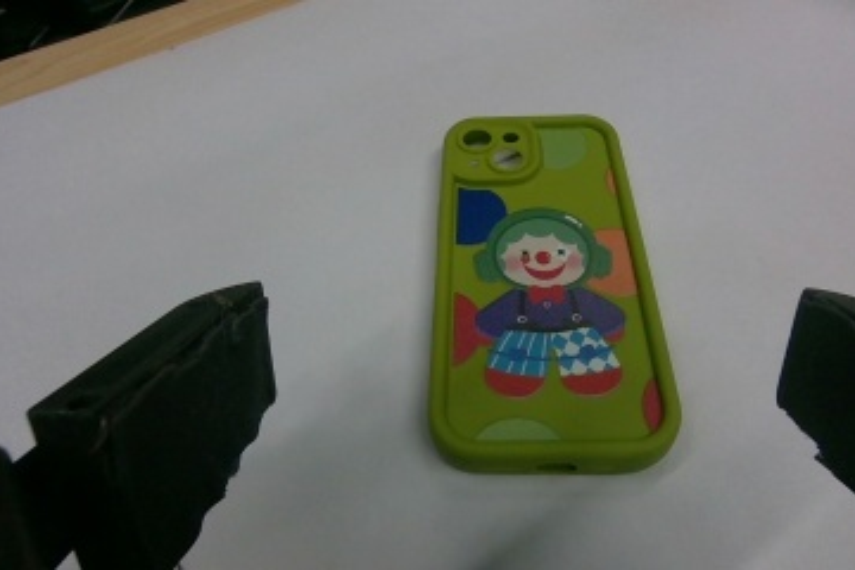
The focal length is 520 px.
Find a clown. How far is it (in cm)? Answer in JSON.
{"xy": [549, 319], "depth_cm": 17.2}
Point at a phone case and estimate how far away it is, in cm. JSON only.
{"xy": [552, 388], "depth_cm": 15.8}
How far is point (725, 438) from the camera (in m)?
0.158
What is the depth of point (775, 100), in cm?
24.7
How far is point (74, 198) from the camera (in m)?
0.228
